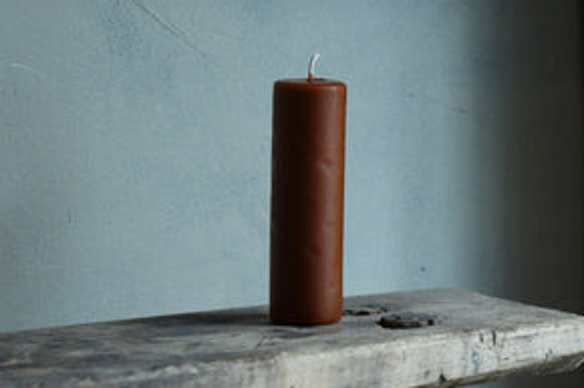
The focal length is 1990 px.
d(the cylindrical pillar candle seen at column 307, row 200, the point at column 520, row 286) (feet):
2
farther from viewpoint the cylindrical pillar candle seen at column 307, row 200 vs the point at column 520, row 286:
point at column 520, row 286
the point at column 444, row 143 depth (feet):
6
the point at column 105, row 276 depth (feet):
6
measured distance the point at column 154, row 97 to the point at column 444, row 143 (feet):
1
